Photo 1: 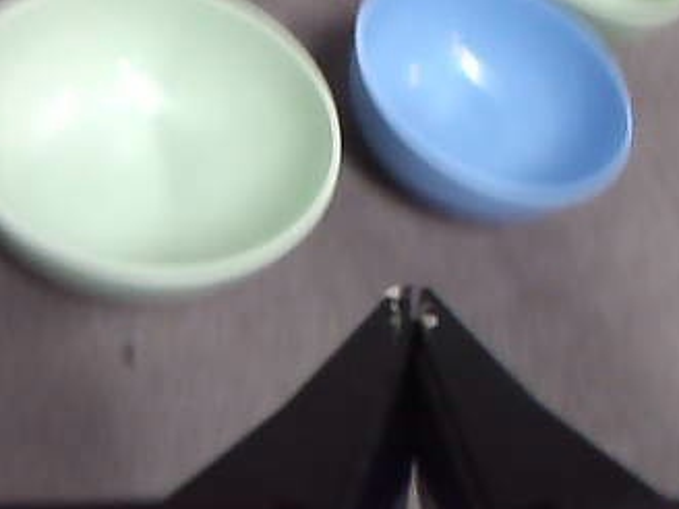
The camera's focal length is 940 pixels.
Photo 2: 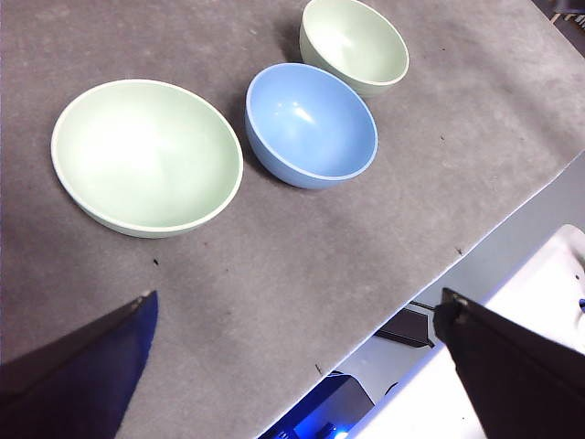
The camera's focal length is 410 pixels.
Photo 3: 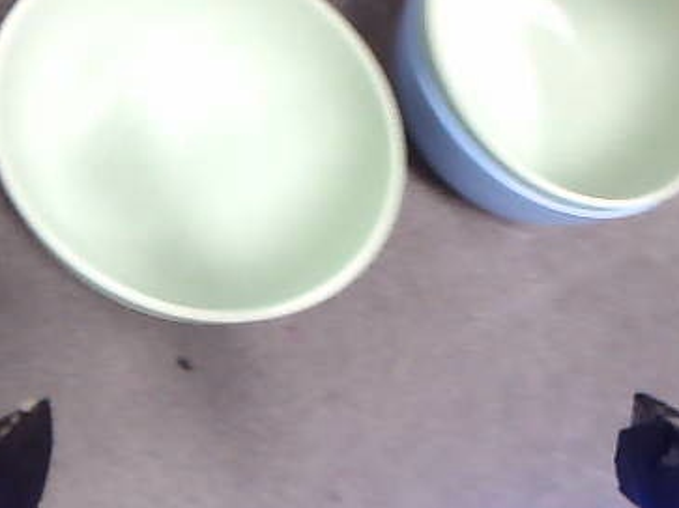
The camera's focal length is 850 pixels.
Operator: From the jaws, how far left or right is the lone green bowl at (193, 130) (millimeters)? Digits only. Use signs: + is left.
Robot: +57
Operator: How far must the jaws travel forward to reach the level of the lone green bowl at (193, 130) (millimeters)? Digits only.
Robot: 210
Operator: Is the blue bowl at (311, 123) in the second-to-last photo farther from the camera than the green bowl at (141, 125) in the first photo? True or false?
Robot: true
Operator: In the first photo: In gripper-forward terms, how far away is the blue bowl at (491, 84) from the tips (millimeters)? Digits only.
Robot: 340
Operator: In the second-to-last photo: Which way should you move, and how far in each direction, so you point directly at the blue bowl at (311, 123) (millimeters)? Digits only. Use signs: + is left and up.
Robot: -13, +11
